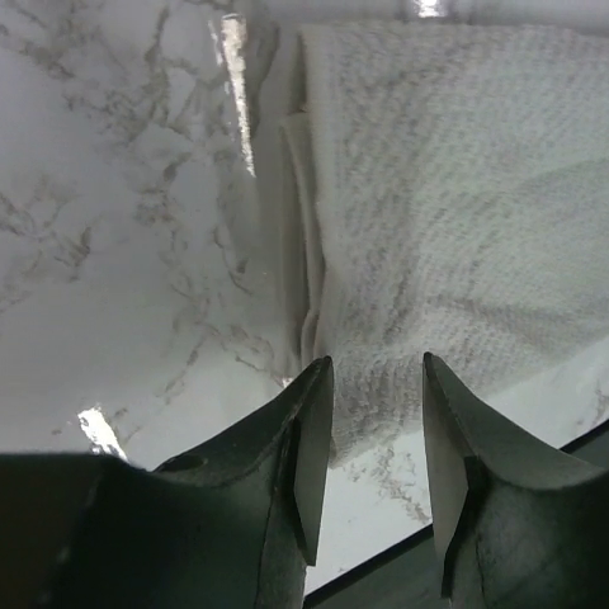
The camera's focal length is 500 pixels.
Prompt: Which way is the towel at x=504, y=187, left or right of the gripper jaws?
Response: To center on the towel at x=504, y=187, the arm must translate right.

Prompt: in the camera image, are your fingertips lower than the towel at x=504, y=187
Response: Yes.

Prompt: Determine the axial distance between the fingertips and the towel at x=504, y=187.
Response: The fingertips would draw even with the towel at x=504, y=187 after a forward move of 2.2 in.

